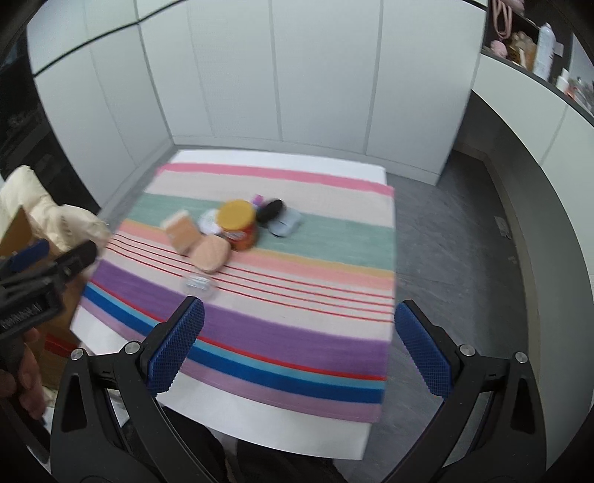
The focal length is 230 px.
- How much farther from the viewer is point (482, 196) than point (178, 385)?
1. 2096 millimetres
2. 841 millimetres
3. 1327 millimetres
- 2
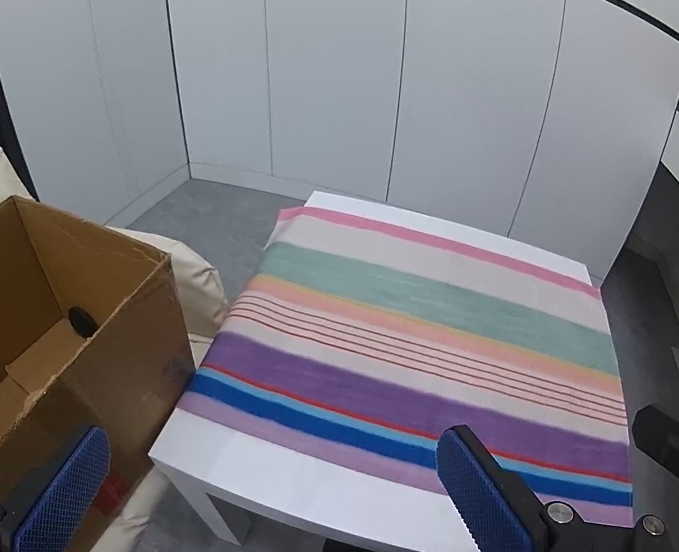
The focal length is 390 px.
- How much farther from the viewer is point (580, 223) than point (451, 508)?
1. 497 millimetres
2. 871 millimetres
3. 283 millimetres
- 2
